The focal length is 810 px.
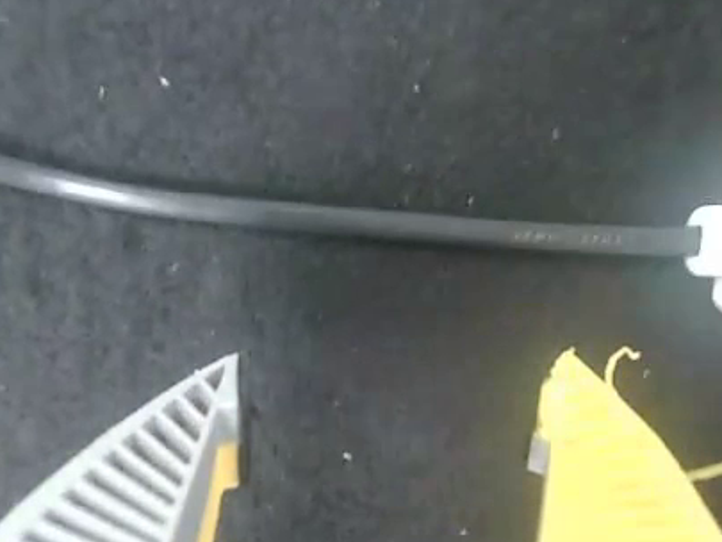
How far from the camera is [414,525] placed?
155mm

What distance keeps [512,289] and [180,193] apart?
6.2 centimetres

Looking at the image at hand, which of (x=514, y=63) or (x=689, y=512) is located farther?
(x=514, y=63)

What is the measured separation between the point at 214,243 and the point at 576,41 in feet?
0.23

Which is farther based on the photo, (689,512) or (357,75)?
(357,75)

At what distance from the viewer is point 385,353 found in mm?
148

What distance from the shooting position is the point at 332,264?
0.14 meters

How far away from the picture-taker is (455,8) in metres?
0.14

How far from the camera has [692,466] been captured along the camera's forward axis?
0.526ft

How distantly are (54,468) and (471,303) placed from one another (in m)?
0.08

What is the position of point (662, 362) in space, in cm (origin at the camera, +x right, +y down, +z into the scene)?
(5.7, 1.7, 15.5)

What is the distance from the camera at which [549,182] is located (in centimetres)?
14.6

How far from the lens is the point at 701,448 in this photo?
0.16 metres

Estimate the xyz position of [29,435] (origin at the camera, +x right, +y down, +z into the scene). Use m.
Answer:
(-0.058, 0.029, 0.141)

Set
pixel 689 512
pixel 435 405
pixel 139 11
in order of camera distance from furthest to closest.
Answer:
1. pixel 435 405
2. pixel 139 11
3. pixel 689 512

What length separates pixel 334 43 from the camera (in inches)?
5.34

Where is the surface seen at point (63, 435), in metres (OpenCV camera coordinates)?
(-0.053, 0.029, 0.142)

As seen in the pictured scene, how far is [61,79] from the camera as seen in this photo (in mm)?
131

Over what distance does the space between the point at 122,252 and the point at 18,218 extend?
0.02 meters

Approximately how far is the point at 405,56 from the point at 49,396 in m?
0.09

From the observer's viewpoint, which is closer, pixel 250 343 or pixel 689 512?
pixel 689 512

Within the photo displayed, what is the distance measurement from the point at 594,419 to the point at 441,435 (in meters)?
0.05

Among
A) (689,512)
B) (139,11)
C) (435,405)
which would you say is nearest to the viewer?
(689,512)
